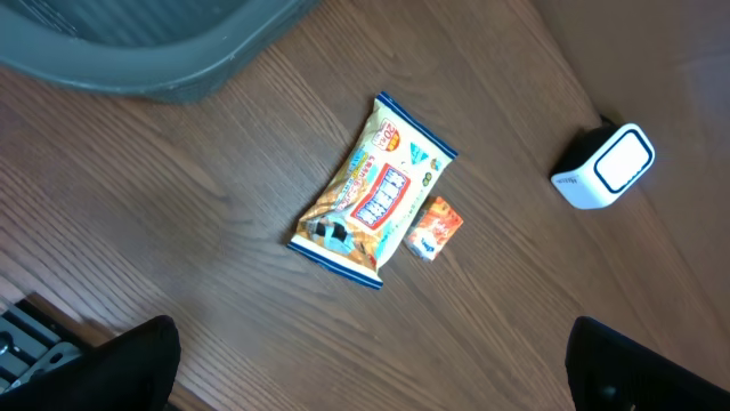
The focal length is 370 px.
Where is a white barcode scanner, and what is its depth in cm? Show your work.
Location: (607, 159)
Edge pixels: (579, 138), (626, 188)
Span in pixels = sqrt((626 - 579)^2 + (188 - 138)^2) = 69 px
True span ≈ 10.4 cm
Depth = focal length * true span / span in pixels = 370 * 10.4 / 69 = 55.8 cm
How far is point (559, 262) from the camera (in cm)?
61.9
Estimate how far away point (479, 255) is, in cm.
55.6
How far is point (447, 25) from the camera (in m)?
0.523
